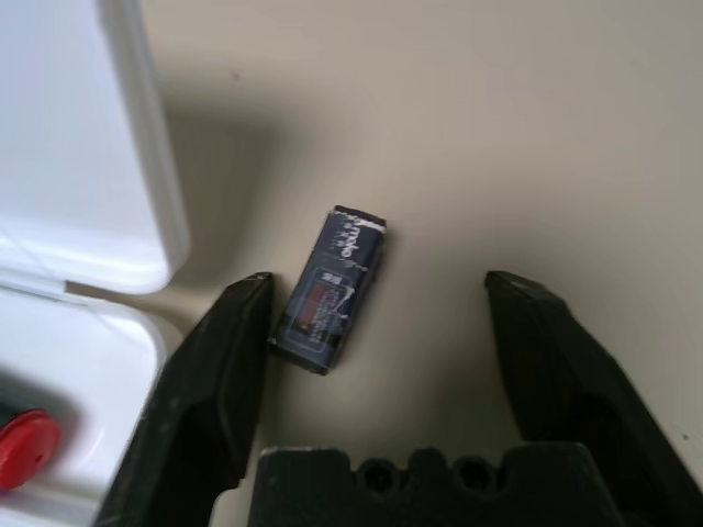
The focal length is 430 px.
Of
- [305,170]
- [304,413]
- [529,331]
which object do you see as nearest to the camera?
[529,331]

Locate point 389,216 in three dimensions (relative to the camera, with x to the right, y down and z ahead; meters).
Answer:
(0.013, -0.014, 0.128)

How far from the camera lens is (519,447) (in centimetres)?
6.3

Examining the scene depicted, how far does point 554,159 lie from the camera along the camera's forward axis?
0.130 meters

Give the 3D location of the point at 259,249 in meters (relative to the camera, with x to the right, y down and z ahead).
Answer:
(-0.025, -0.004, 0.127)

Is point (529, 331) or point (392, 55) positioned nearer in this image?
point (529, 331)

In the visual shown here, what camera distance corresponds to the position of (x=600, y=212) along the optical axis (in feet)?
0.412

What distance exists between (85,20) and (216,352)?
0.195 feet

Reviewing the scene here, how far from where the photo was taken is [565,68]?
13.9 cm

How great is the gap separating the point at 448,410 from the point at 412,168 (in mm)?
70

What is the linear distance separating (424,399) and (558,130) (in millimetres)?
91

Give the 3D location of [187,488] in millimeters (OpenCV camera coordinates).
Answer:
(-25, 36, 69)

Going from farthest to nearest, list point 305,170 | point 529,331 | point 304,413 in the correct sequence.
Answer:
point 305,170 → point 304,413 → point 529,331

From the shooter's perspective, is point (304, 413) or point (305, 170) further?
point (305, 170)

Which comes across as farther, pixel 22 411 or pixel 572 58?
pixel 572 58

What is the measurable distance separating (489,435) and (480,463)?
0.181 feet

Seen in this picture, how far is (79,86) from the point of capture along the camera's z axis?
0.248ft

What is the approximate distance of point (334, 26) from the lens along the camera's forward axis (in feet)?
0.488

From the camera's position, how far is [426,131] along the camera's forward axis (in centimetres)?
13.4

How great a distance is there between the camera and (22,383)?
111 mm

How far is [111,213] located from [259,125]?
0.061 m

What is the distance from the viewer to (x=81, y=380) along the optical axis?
0.110 metres

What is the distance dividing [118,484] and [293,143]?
105 mm
